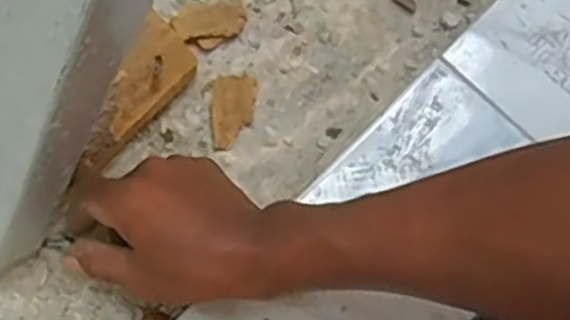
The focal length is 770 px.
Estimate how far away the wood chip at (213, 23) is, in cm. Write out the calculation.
Edge pixels: (170, 21), (248, 19)
Real size ≈ 5.3 cm
Size in pixels = √((248 - 170)² + (21 - 19)²) = 78 px
Distance from the camera = focal length · real size / size in pixels = 770 · 5.3 / 78 = 52.3 cm
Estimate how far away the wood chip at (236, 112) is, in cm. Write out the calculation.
Edge pixels: (232, 75), (226, 150)
Real size ≈ 5.0 cm
Size in pixels = √((232 - 226)² + (150 - 75)²) = 75 px
Distance from the camera = focal length · real size / size in pixels = 770 · 5.0 / 75 = 51.3 cm
